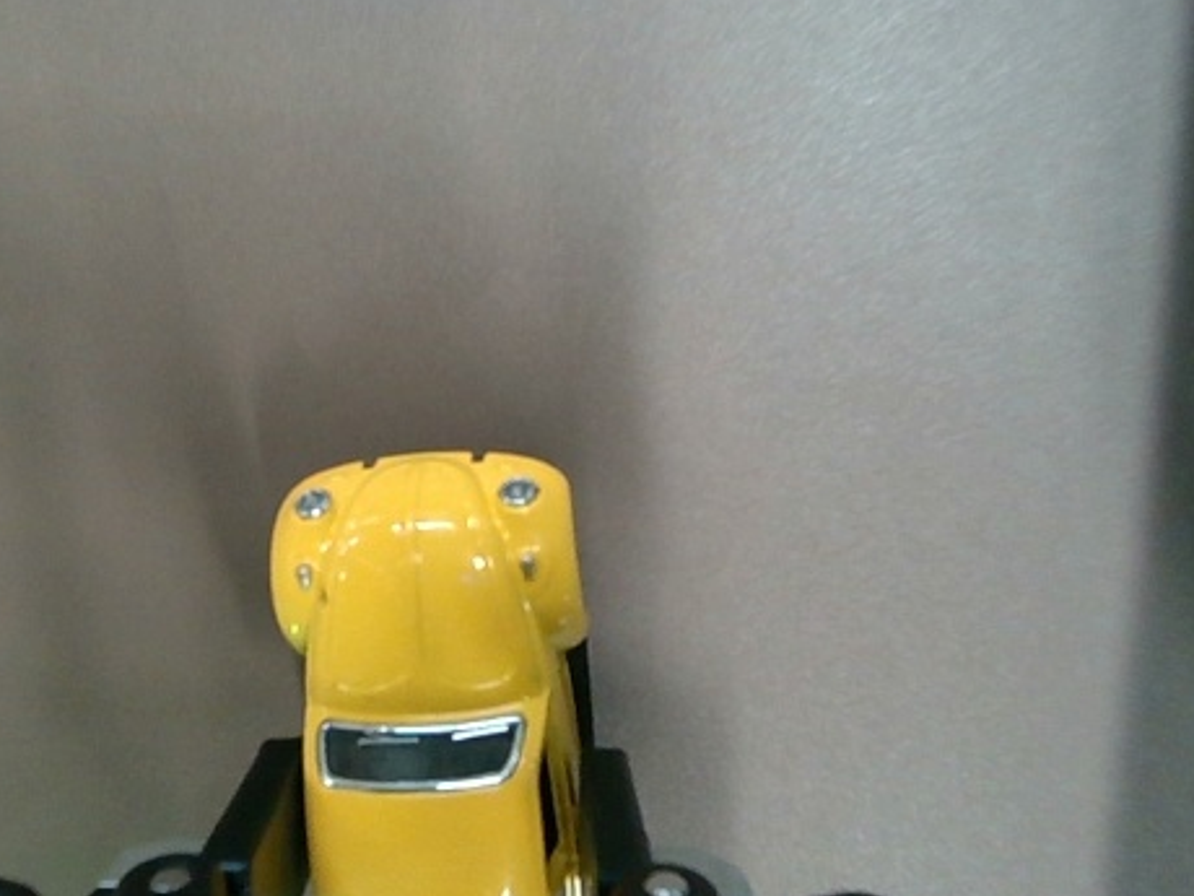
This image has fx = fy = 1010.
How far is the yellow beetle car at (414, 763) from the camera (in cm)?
14.7
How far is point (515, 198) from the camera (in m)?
0.164
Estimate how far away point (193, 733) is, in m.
0.188
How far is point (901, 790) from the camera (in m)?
0.179
